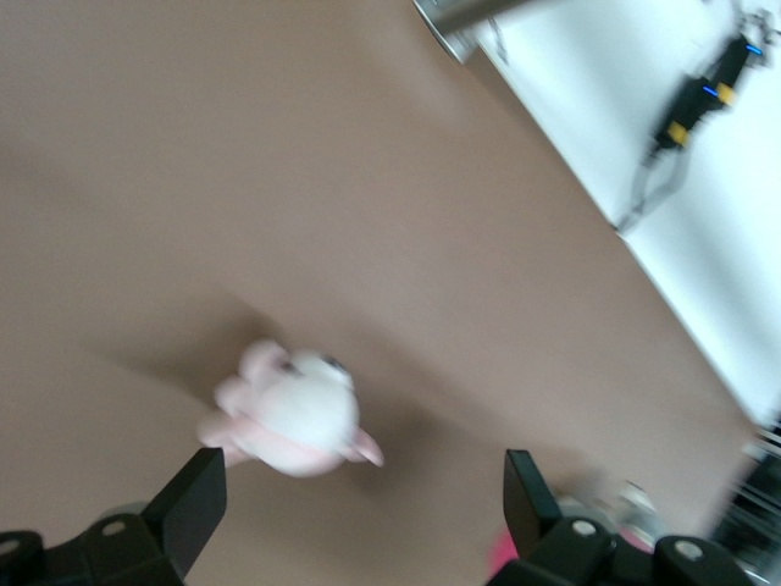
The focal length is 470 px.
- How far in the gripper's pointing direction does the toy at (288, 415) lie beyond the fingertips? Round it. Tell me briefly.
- Close to 23 cm.
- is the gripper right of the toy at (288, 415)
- Yep.
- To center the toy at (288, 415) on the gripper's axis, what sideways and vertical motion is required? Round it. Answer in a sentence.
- You'd move 8 cm to the left and 6 cm down.
